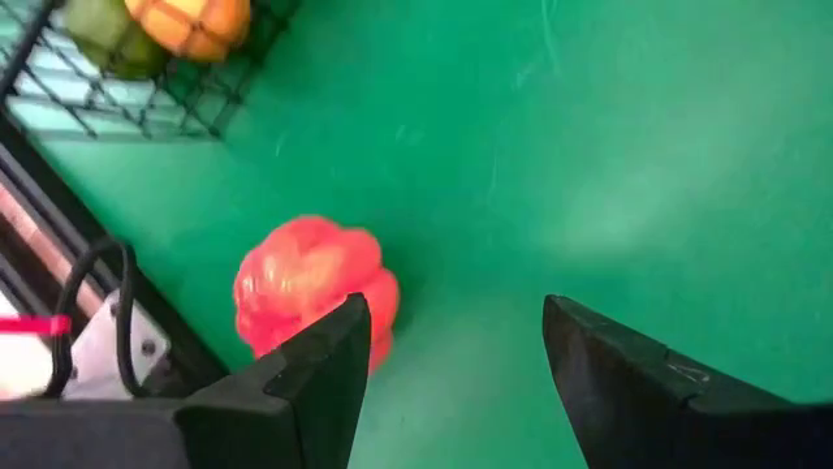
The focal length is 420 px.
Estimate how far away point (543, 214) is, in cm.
21.6
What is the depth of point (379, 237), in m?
0.235
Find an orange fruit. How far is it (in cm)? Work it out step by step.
Pixel: (198, 28)
Edge pixels: (145, 30), (247, 30)
Size in the image = 247 - 145 = 102 px
Actual size ≈ 5.0 cm
Distance = focal length × actual size / size in the image = 420 × 5.0 / 102 = 20.6 cm
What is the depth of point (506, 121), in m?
0.218
